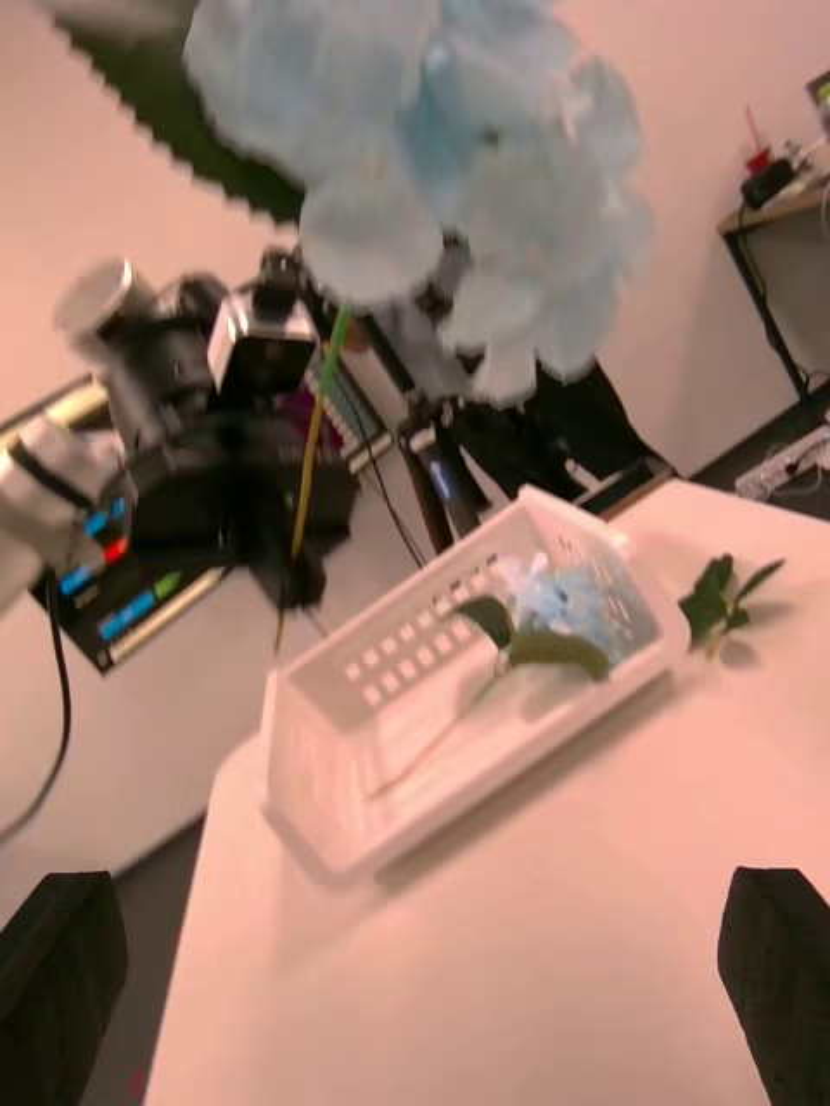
Check whether the white slotted tray measures more than 18 cm from side to side. (Y/N) Y.
Which is at less depth: the small leaf sprig at (716, 605) or the white slotted tray? Tell me briefly. The small leaf sprig, I think.
Any idea how far the small leaf sprig at (716, 605) is from the white slotted tray at (332, 731) in centimetres? Tell me briefly. The distance is about 42.3 cm.
